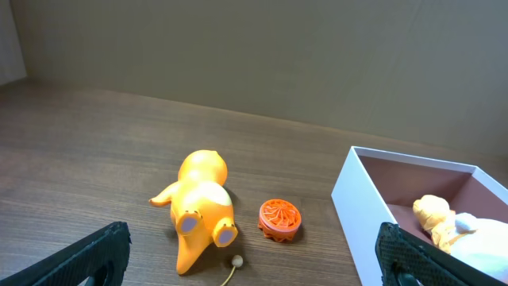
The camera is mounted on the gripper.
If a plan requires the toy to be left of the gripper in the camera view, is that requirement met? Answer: yes
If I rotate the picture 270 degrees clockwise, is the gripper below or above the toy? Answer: above
